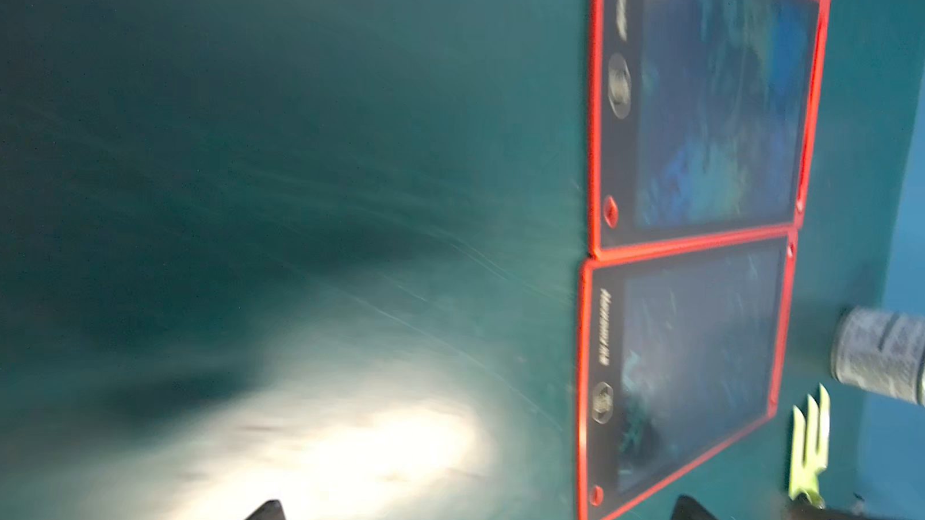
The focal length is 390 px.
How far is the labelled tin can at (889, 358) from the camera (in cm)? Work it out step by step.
Real size ≈ 6.8 cm
Opposite edges: (880, 393), (901, 314)
Size in the image = sqrt((901 - 880)^2 + (393 - 314)^2) = 82 px
Depth = focal length * real size / size in the image = 390 * 6.8 / 82 = 32.3 cm
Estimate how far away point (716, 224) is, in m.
0.234
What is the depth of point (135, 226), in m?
0.100
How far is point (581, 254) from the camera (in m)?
0.183
